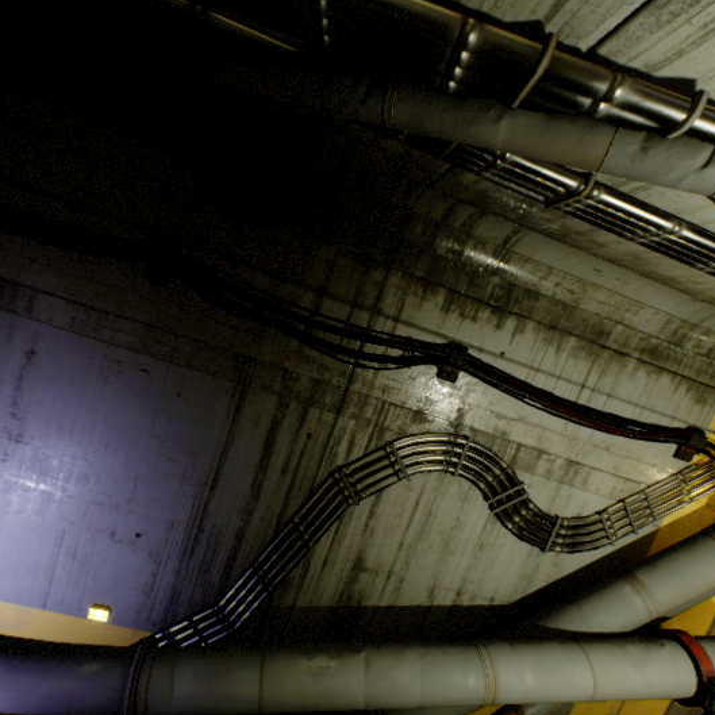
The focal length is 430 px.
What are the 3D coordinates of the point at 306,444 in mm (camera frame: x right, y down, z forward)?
(-542, 911, 4457)

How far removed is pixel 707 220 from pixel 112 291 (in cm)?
460

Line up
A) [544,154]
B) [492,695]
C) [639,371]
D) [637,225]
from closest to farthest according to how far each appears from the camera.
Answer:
[544,154] → [637,225] → [492,695] → [639,371]

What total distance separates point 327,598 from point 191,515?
70.3 inches

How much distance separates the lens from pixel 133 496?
14.1 ft

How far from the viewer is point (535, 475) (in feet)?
16.0

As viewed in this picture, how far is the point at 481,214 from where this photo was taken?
402 centimetres

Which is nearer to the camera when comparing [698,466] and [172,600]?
[172,600]

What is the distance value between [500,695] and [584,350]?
3423 millimetres

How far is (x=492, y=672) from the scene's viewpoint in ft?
12.4

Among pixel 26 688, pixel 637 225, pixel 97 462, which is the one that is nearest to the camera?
pixel 637 225

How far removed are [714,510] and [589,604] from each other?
2.11 m

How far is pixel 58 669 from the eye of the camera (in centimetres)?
330

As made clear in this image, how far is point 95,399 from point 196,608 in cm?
251

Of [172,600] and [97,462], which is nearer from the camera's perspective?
[97,462]

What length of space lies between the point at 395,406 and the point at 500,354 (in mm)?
1235

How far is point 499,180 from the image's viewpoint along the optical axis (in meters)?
2.94

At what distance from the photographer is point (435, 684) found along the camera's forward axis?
12.1ft

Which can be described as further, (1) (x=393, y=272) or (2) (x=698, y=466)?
(2) (x=698, y=466)

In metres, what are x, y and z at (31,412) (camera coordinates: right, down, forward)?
(-3.14, 0.54, 4.04)

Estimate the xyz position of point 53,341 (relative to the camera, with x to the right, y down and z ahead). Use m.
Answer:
(-2.86, -0.14, 3.99)

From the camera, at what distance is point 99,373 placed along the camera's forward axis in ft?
13.4

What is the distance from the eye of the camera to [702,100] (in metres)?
1.70
